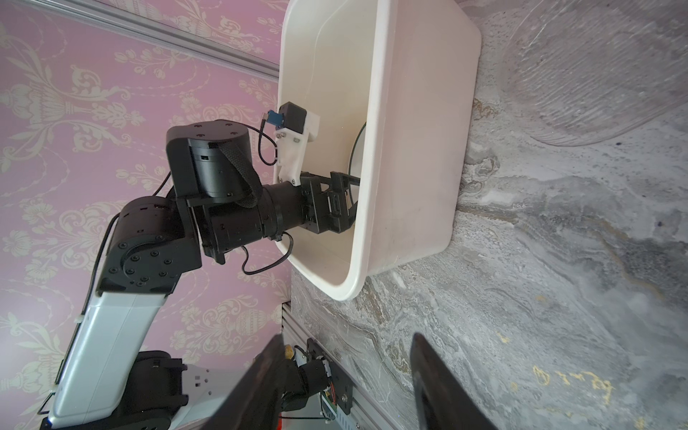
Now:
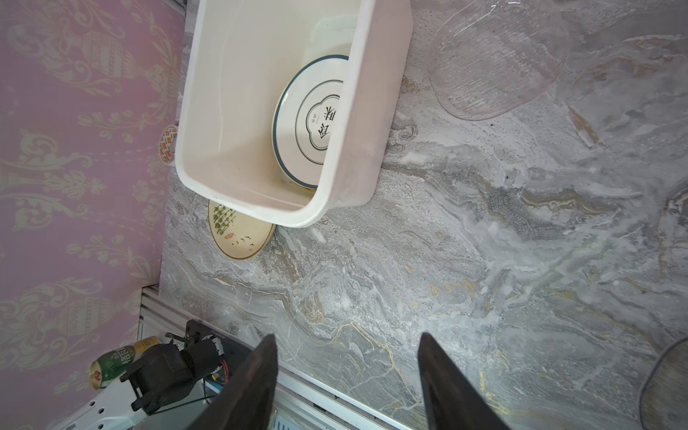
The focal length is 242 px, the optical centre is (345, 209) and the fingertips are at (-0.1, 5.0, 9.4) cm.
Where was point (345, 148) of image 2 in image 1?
[373, 223]
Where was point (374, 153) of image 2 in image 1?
[441, 198]
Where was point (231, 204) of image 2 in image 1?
[300, 270]
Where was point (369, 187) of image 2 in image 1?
[441, 235]
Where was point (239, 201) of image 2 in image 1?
[304, 268]
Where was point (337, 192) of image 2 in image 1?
[381, 260]
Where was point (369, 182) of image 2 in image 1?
[439, 230]
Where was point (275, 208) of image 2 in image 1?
[324, 280]
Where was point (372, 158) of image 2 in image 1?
[435, 207]
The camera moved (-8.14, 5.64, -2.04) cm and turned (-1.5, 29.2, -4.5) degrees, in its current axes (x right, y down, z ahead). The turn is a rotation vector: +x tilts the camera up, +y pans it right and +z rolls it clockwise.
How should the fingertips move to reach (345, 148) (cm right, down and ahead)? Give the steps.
In image 1: (373, 223)
Lens distortion: small
With the camera's turn undone = (373, 223) rotated by (1.5, -29.2, 4.5) degrees = (243, 214)
Parallax in x = 243 - 345 = -102 px
Pixels from centre = 243 - 345 = -102 px
Depth = (focal length * move right - pixels from centre * move ahead) / parallax = (242 * (-8.14) - (-102) * (-2.04)) / (-102) = (-1969.88 - 208.08) / (-102) = -2177.96 / (-102) = 21.4 cm
Right of the camera ≈ 0.0 cm
Down from the camera ≈ -5.1 cm
From the fingertips = (right, down, depth) - fingertips = (0.0, -5.1, 21.4) - (-0.1, 5.0, 9.4) = (0.1, -10.1, 12.0) cm
Between the fingers? no
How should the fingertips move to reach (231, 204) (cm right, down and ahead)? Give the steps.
In image 1: (300, 270)
Lens distortion: small
With the camera's turn undone = (300, 270) rotated by (1.5, -29.2, 4.5) degrees = (138, 269)
Parallax in x = 138 - 231 = -93 px
Pixels from centre = 138 - 345 = -207 px
Depth = (focal length * move right - pixels from centre * move ahead) / parallax = (242 * (-8.14) - (-207) * (-2.04)) / (-93) = (-1969.88 - 422.28) / (-93) = -2392.16 / (-93) = 25.7 cm
Right of the camera = (x - centre x) * depth / focal length = (231 - 345) * 25.7 / 242 = -12.1 cm
Down from the camera = (y - centre y) * depth / focal length = (204 - 209) * 25.7 / 242 = -0.5 cm
From the fingertips = (right, down, depth) - fingertips = (-12.1, -0.5, 25.7) - (-0.1, 5.0, 9.4) = (-12.0, -5.5, 16.3) cm
Between the fingers? no
